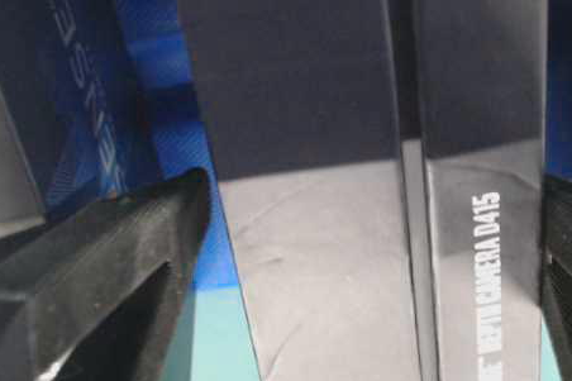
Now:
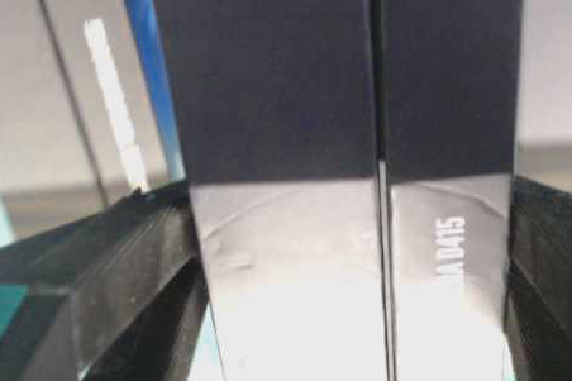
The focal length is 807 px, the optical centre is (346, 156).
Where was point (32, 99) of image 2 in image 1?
out of view
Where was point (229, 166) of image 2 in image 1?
moved
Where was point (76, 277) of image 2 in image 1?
on the gripper
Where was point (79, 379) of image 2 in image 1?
on the gripper
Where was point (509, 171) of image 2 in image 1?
moved
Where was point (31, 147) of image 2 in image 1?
out of view
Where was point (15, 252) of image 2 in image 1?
on the gripper
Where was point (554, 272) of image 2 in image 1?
on the gripper
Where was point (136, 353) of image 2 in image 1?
on the gripper
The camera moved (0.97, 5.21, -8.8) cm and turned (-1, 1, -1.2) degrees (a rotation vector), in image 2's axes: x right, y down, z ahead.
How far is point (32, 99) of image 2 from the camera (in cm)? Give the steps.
In image 1: out of view, so can't triangulate
Estimated depth ≈ 23.1 cm
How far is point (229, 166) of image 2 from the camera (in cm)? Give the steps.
In image 1: it moved, so can't triangulate
Estimated depth ≈ 11.7 cm
